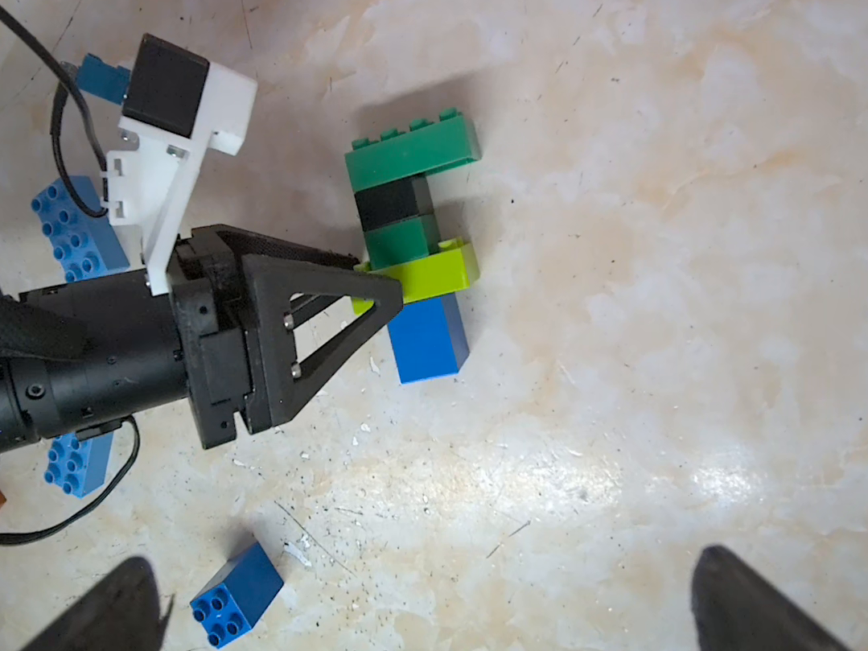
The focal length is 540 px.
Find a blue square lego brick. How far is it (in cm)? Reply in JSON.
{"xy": [427, 334], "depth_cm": 27.6}
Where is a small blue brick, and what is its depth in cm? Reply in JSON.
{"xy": [244, 585], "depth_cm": 33.3}
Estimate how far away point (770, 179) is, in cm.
25.5
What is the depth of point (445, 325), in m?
0.273
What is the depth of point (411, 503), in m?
0.326
